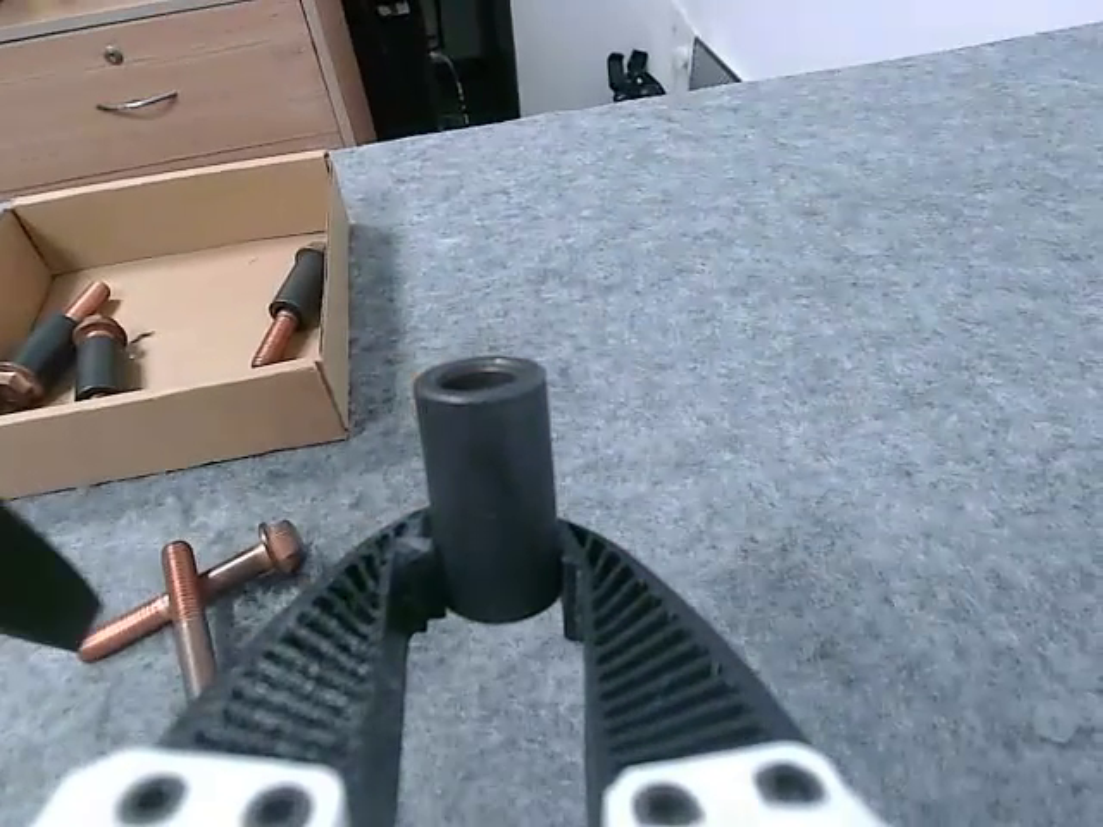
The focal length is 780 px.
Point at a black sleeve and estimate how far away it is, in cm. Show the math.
Position in the image: (486, 485)
Endpoints: (477, 358), (501, 622)
Size in the image = √((501 − 477)² + (622 − 358)²) = 265 px
Real size ≈ 4.2 cm
Distance = focal length × real size ÷ size in the image = 780 × 4.2 ÷ 265 = 12.4 cm
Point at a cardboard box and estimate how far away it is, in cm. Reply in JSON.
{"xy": [192, 416], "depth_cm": 27.1}
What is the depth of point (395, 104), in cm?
145.3
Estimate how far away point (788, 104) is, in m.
0.395
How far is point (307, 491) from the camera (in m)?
0.276
